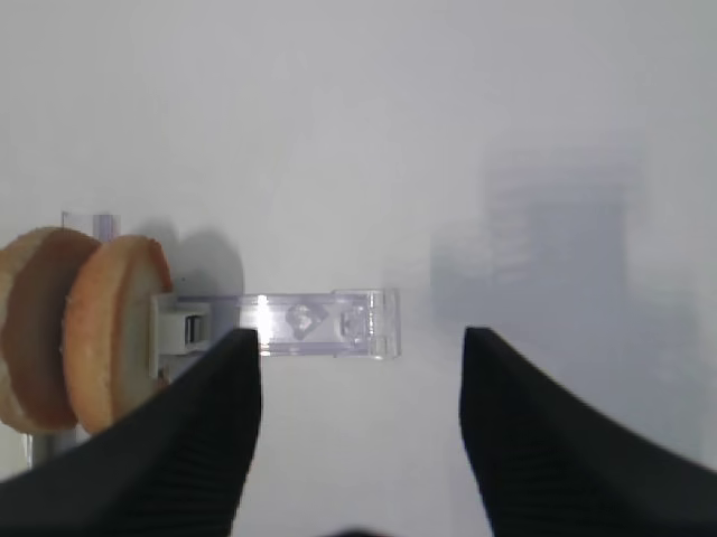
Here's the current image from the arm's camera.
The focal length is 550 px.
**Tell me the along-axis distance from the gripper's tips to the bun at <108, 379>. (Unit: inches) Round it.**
3

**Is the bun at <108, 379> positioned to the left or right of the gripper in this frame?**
left

